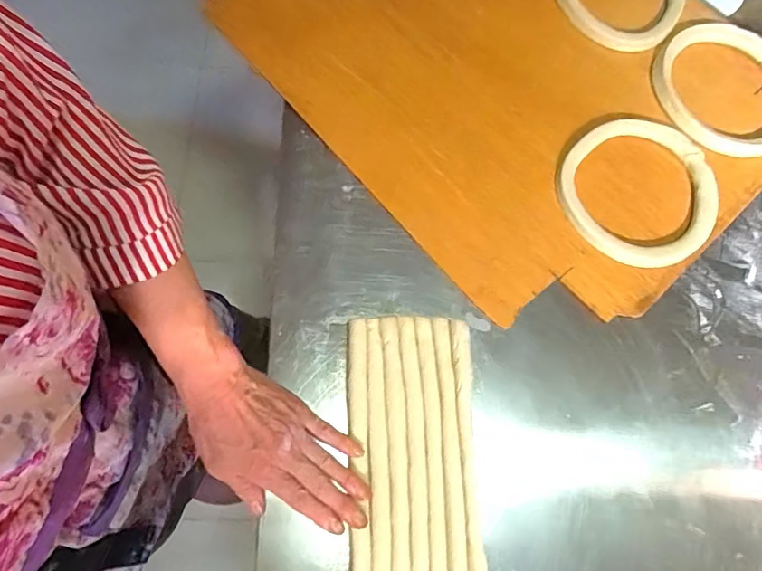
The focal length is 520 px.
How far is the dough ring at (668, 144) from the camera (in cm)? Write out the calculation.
Edge pixels: (556, 190), (718, 190)
True size ≈ 18.2 cm
Size in pixels = 718 - 556 = 162 px
Depth = focal length · true size / size in pixels = 520 · 18.2 / 162 = 58.4 cm
